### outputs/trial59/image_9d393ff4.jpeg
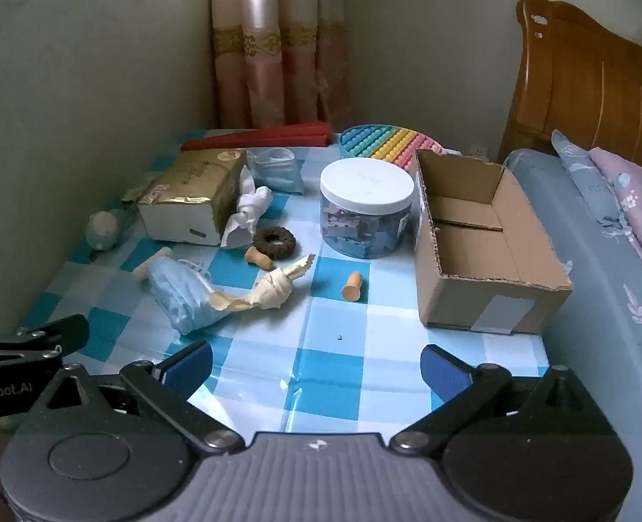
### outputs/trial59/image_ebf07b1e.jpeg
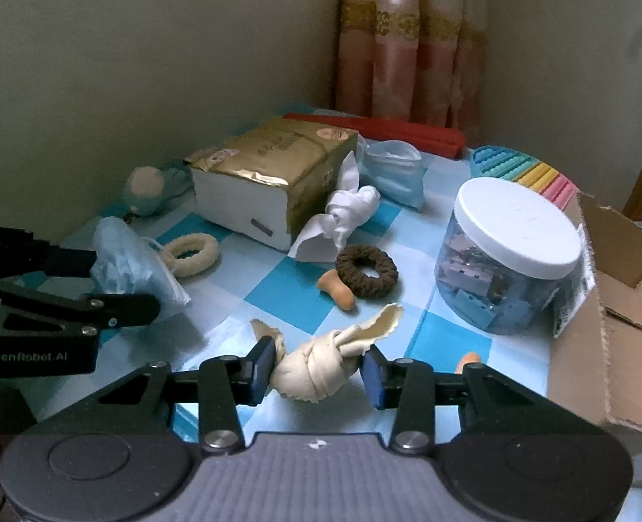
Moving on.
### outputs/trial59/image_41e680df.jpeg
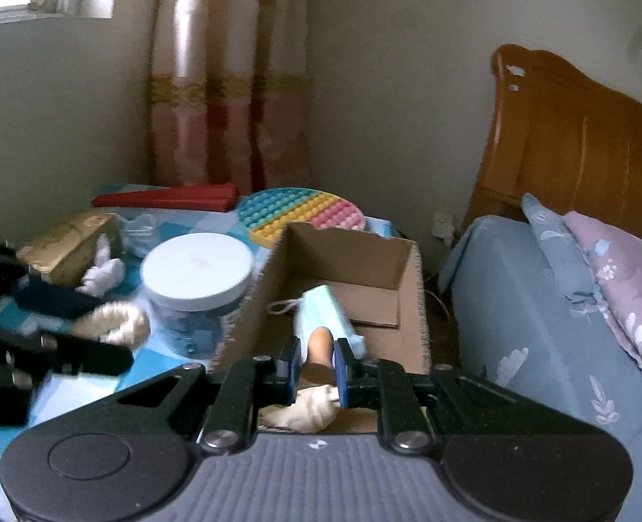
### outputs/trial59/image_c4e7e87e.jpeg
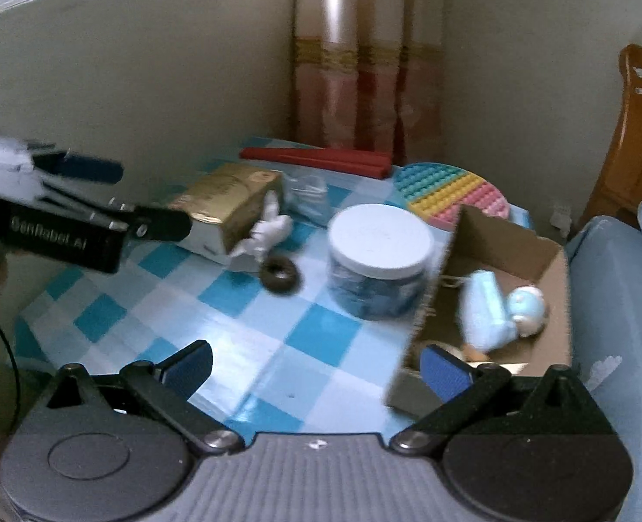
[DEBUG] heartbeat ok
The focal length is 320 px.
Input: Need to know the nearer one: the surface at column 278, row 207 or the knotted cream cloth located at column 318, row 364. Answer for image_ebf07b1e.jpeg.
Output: knotted cream cloth located at column 318, row 364
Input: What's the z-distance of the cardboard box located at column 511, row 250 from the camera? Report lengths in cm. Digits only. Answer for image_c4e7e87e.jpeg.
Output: 33.7
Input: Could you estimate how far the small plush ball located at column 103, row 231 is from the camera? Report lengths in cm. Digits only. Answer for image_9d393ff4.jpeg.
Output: 32.2
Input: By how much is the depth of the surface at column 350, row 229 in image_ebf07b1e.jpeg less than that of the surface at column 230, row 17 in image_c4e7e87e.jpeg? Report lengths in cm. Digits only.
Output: 20.3
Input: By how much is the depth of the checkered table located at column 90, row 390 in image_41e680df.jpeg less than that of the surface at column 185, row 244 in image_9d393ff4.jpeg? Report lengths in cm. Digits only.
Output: 14.8
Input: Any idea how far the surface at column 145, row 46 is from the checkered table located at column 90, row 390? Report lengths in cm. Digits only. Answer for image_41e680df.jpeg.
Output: 70.6
